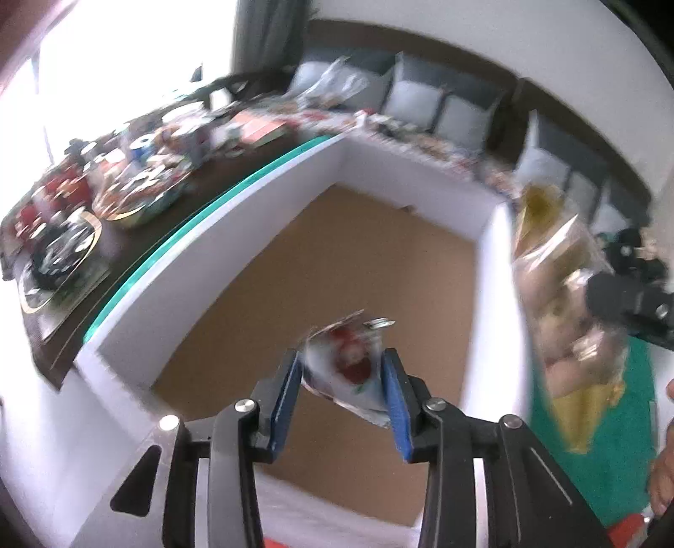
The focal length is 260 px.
A string stretched from pixel (473,307) to pixel (284,230) would measure 29 centimetres.
Of pixel (473,307) and pixel (483,394), the one farther from the camera is pixel (473,307).
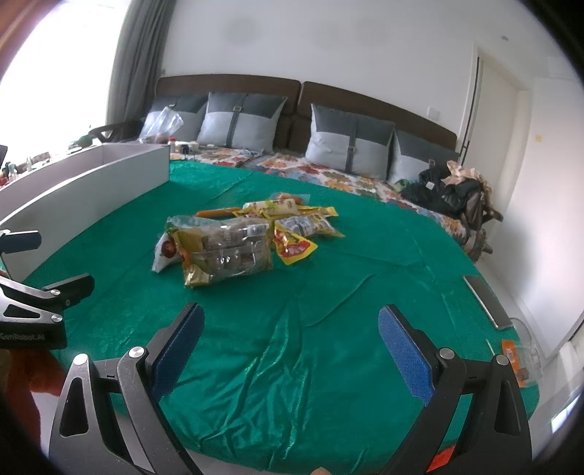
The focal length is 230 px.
A string stretched from pixel (444,214) to pixel (318,196) would measure 94 centimetres.
Of pixel (401,304) and pixel (239,356), the one farther from the camera is pixel (401,304).
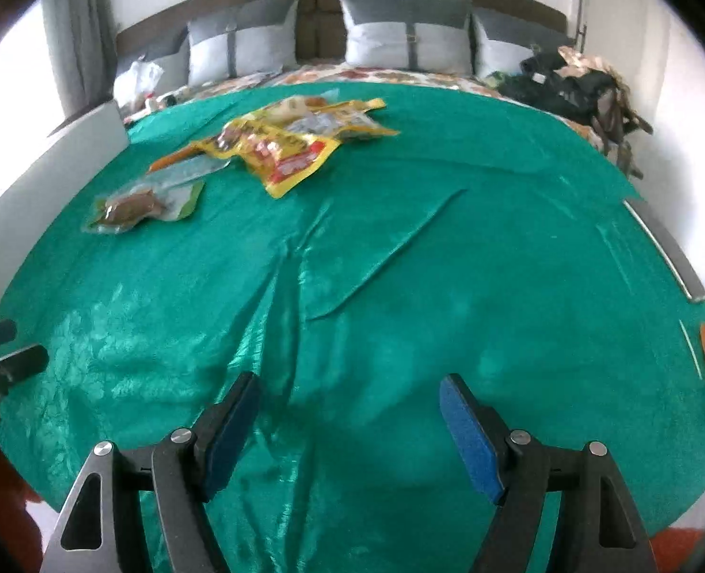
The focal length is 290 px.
A string stretched from pixel (377,295) to pixel (436,330) would measure 4 centimetres.
Of pixel (499,174) and pixel (377,295), the one farther from the camera is pixel (499,174).
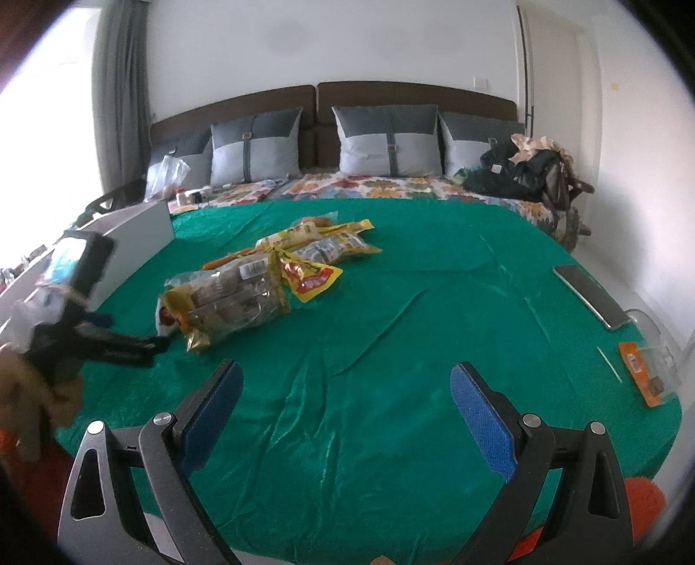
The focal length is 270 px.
A string stretched from pixel (302,402) to pixel (333,187) would measure 105 centimetres.
Of pixel (361,331) and pixel (302,402), the one farther from the camera is pixel (361,331).
